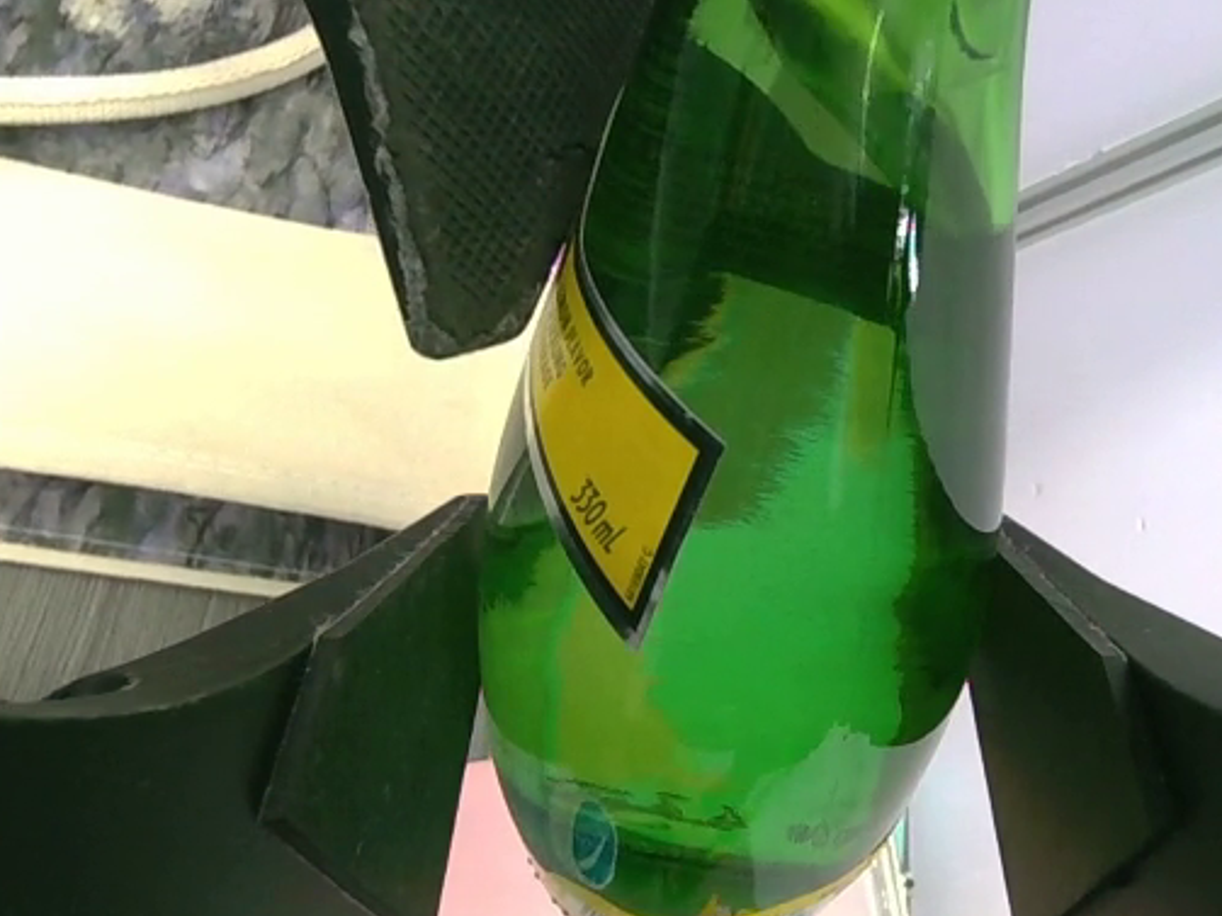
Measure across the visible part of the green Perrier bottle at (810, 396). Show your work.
Real span: about 5.5 cm
Edge pixels: (525, 373), (1004, 412)
Apparent span = sqrt((1004 - 525)^2 + (412 - 373)^2) = 481 px
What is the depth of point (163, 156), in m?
0.291
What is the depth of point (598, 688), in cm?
10.7
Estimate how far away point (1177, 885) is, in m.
0.074
